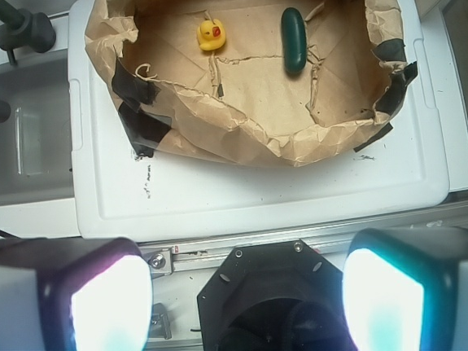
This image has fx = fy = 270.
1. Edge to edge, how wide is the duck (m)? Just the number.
0.032
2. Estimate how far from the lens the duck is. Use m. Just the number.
0.289
